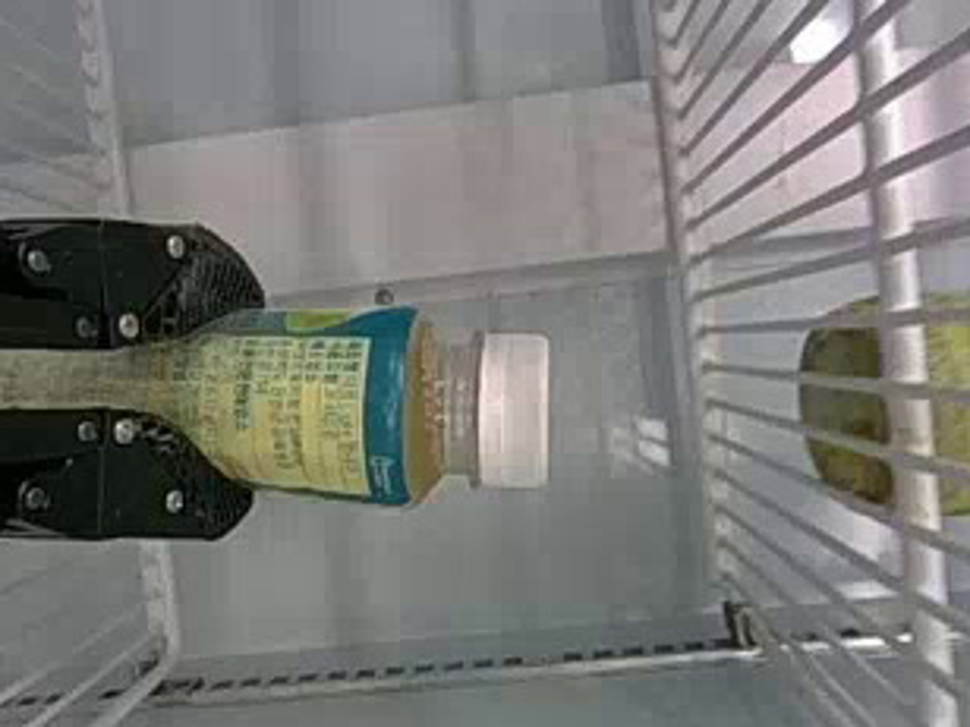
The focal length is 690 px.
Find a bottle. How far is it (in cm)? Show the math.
Location: (335, 407)
Endpoints: (225, 319), (225, 473)
Size in pixels = 473 − 319 = 154 px
Real size ≈ 4.1 cm
Depth = focal length × real size ÷ size in pixels = 690 × 4.1 ÷ 154 = 18.4 cm
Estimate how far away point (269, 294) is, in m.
0.343
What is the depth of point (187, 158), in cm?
34.3
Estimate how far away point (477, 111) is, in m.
0.335
